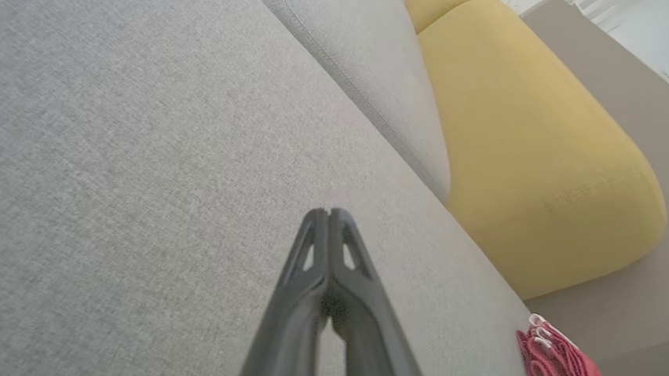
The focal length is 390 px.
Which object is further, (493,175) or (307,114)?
(493,175)

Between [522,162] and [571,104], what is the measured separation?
190mm

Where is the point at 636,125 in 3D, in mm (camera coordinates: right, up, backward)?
(836, 174, -1057)

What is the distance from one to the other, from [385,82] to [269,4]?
24.2 centimetres

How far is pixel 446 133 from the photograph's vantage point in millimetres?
1051

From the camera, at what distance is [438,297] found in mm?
366

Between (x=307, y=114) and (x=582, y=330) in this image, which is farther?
(x=582, y=330)

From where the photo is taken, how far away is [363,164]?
0.376 metres

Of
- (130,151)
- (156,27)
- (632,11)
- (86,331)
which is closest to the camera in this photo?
(86,331)

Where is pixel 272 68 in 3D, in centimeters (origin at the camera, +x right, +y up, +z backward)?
(-5.4, 10.4, -33.2)

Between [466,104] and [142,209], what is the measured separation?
3.408ft

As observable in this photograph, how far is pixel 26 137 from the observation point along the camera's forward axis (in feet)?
0.490

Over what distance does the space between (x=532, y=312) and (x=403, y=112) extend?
0.594 meters

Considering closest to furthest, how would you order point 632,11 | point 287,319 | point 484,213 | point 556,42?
point 287,319 < point 484,213 < point 556,42 < point 632,11

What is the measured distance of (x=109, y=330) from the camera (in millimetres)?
146

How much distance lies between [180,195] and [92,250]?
0.052 metres

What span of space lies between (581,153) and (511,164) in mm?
132

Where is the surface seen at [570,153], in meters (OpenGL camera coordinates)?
(0.466, 0.069, -0.761)

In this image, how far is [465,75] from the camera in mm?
1171

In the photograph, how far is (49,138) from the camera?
0.512 ft

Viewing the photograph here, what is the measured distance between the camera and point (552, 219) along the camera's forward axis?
74.8 centimetres

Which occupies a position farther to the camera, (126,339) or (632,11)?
(632,11)

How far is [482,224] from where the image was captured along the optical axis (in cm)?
80.9
